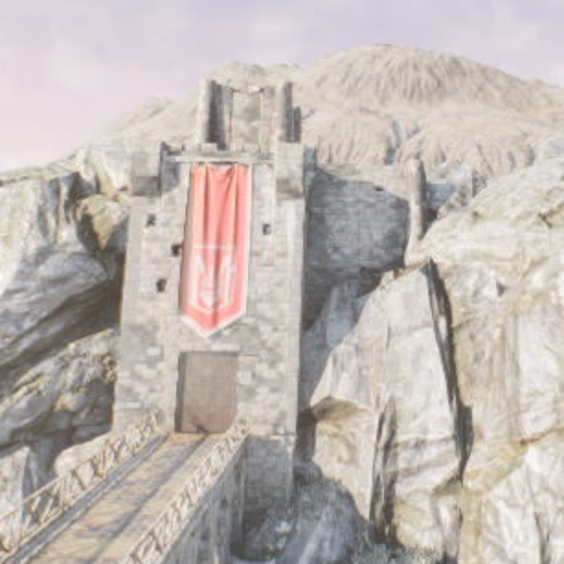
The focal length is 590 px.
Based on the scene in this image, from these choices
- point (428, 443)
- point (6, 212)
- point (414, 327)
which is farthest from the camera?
point (6, 212)

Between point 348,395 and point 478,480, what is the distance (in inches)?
296

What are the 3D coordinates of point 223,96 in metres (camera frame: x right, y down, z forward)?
(-3.65, -11.87, 37.02)

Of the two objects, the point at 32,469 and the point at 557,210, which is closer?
the point at 557,210

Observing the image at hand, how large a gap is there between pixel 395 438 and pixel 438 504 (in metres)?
3.39

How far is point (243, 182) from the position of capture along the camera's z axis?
31598 millimetres

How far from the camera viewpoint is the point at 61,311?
34.0 metres

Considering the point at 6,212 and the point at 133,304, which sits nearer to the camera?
the point at 133,304

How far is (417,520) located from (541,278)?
11.9m

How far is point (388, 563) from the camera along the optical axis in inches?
1023

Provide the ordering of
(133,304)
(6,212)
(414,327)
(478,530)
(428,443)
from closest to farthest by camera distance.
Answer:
(478,530), (428,443), (414,327), (133,304), (6,212)

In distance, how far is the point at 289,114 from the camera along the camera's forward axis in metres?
36.2

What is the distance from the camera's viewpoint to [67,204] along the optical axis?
114 feet

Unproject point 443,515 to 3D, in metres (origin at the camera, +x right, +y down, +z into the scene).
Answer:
(7.13, 9.80, 26.58)

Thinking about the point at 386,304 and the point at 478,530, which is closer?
the point at 478,530

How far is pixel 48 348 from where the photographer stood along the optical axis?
34.0 m

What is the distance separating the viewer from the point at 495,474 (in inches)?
976

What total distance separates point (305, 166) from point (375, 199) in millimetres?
5087

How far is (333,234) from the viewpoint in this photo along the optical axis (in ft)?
112

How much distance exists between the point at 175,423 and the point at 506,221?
19.6 meters

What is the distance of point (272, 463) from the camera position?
31.8 metres

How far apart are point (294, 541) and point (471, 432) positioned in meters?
9.20

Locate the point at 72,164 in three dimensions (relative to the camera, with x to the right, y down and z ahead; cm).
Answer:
(-1257, -754, 3828)
